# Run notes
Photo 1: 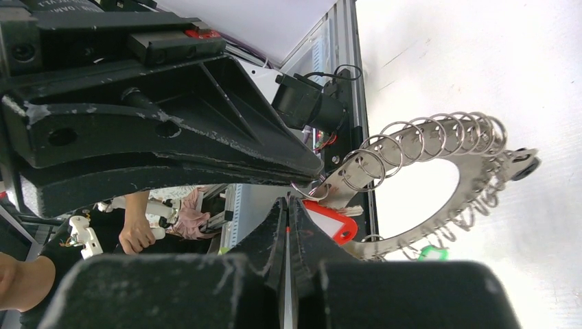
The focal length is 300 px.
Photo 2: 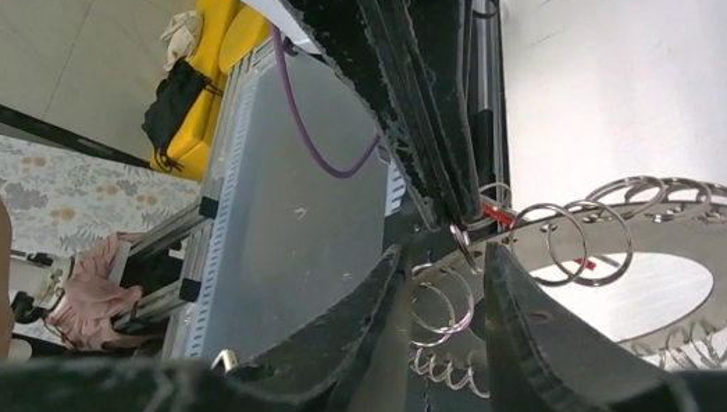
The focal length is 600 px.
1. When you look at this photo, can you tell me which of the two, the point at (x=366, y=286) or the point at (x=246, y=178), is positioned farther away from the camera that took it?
The point at (x=246, y=178).
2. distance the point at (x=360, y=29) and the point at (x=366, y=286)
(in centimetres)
About 5 centimetres.
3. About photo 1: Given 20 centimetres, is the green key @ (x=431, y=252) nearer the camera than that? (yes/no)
No.
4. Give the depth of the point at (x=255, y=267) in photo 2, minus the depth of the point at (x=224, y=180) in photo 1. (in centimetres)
61 centimetres.
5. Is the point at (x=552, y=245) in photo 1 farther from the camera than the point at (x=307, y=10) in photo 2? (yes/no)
Yes.
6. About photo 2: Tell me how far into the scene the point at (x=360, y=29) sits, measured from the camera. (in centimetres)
About 12 centimetres.
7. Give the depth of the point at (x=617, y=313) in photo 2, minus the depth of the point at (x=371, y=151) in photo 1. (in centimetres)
21 centimetres.
